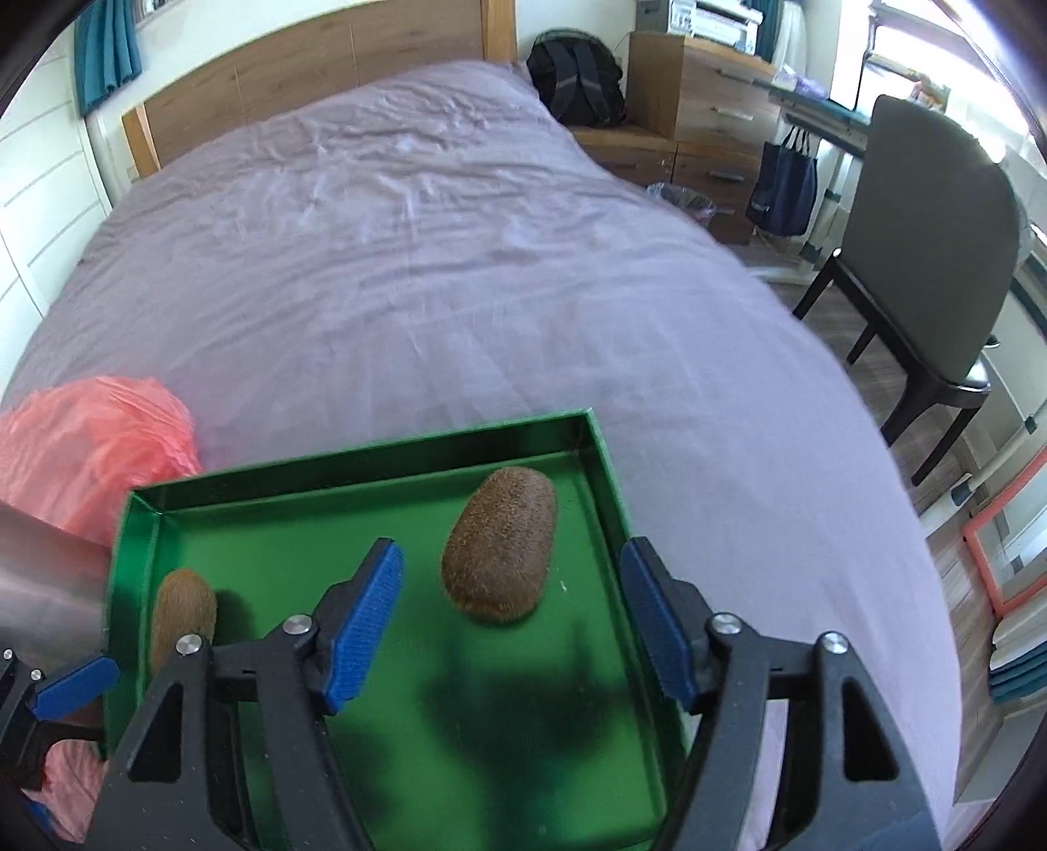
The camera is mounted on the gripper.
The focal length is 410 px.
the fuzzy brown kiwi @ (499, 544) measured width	4.2 cm.
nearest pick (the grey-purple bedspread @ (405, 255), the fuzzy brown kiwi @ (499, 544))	The fuzzy brown kiwi.
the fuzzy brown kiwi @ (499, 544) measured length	6.8 cm.
